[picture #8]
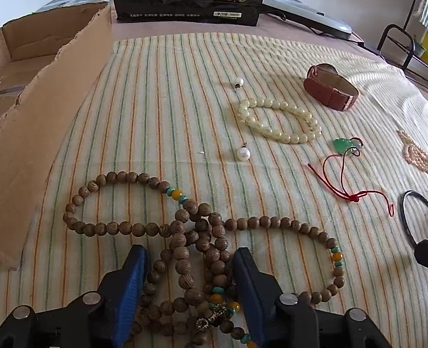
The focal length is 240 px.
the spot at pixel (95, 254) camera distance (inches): 4
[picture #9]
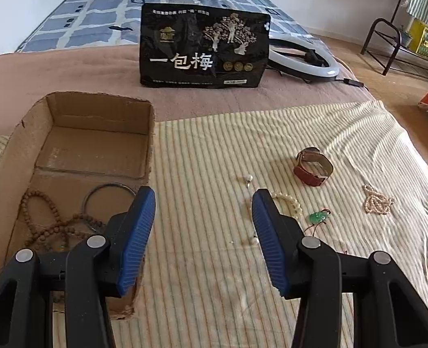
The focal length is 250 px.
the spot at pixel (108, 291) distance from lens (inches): 3
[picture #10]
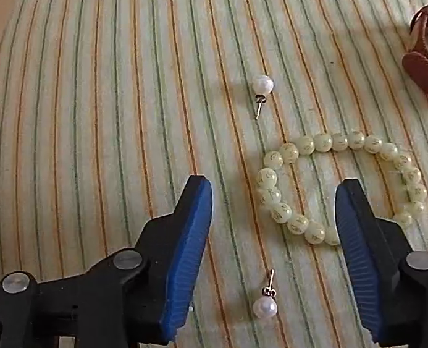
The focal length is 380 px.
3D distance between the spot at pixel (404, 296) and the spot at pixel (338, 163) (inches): 3
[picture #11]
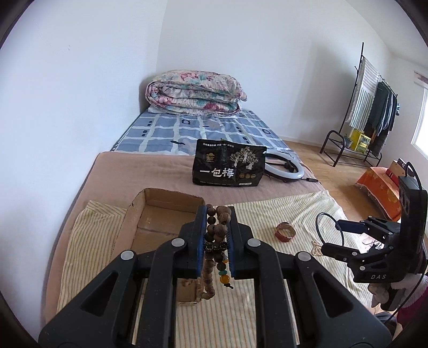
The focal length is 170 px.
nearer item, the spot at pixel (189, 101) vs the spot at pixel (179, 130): spot at pixel (179, 130)
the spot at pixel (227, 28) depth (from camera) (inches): 45
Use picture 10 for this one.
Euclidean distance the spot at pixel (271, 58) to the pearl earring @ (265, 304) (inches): 4
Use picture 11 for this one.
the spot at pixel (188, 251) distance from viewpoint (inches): 3
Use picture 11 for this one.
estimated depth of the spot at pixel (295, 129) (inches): 74
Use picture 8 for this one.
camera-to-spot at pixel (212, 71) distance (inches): 9
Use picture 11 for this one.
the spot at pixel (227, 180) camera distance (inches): 21
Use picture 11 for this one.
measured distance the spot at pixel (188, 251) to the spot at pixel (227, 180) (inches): 19
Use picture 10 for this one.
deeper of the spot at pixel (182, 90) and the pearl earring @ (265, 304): spot at pixel (182, 90)
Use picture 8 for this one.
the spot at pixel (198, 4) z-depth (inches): 12
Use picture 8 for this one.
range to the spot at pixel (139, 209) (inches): 5
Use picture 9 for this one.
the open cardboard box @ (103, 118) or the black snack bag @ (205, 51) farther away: black snack bag
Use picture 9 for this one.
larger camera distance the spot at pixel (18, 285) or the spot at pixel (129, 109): spot at pixel (129, 109)
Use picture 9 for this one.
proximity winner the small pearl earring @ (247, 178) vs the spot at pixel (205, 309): spot at pixel (205, 309)
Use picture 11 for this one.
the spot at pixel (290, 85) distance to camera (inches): 61
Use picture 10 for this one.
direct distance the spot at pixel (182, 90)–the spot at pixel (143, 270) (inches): 4
